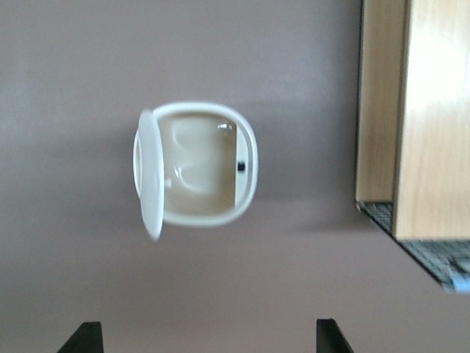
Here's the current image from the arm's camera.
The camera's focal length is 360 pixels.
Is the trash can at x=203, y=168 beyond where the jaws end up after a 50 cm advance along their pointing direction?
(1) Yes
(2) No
(2) No
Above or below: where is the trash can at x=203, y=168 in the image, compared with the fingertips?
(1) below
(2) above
(2) above
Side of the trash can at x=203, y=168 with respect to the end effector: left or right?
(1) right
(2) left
(2) left
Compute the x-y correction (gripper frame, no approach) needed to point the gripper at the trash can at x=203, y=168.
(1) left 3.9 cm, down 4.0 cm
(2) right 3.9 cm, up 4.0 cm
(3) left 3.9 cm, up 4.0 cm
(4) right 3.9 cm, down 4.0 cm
(3) left 3.9 cm, up 4.0 cm
